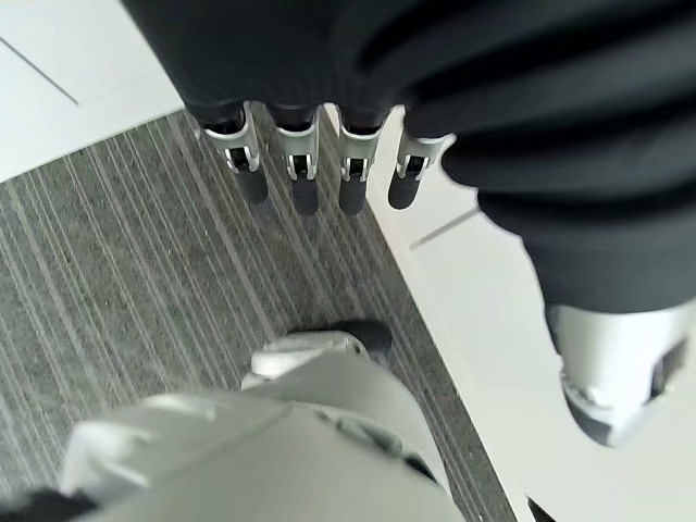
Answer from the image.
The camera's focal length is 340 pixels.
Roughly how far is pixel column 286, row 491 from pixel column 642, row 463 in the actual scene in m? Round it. 0.41 metres
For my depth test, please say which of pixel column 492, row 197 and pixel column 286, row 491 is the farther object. pixel column 286, row 491
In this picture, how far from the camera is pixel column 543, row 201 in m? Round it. 0.07 metres
